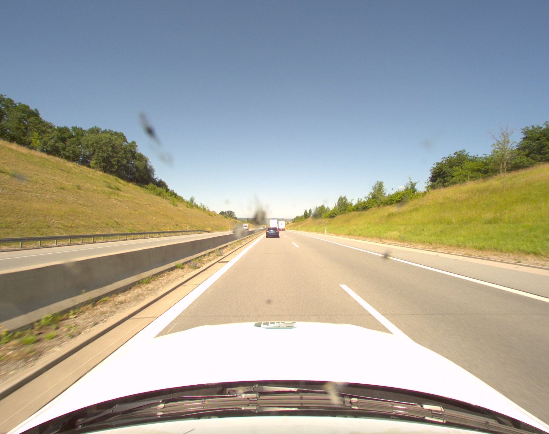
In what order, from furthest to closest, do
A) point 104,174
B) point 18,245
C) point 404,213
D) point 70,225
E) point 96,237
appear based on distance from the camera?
point 104,174 → point 404,213 → point 70,225 → point 96,237 → point 18,245

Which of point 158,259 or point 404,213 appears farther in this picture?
point 404,213

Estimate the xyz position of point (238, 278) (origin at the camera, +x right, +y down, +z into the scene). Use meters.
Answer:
(-1.05, 1.79, 7.43)

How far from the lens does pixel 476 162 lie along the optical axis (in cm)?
4570

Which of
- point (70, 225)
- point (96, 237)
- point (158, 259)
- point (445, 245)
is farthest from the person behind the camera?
point (70, 225)

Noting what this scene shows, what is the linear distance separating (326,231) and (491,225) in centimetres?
3413

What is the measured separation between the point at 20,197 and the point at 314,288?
34.3m

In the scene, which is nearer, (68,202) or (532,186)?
(532,186)

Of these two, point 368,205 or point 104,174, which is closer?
point 368,205

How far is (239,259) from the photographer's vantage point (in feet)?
39.0

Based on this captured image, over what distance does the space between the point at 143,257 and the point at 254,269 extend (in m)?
3.57

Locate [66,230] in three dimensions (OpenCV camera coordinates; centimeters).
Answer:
(-2014, 132, 2452)

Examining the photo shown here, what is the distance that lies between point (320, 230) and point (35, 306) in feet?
193

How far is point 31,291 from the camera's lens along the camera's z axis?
12.3 feet

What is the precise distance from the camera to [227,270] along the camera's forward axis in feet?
29.5

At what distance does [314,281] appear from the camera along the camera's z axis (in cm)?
699

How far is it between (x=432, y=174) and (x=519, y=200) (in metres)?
50.1

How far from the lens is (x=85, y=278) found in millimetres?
4850

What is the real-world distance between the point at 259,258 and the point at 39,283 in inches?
342

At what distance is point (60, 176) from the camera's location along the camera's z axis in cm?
4530

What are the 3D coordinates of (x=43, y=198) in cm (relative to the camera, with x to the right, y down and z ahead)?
(-2698, -206, 2966)

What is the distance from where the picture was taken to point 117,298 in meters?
5.35

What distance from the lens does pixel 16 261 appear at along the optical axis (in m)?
10.9
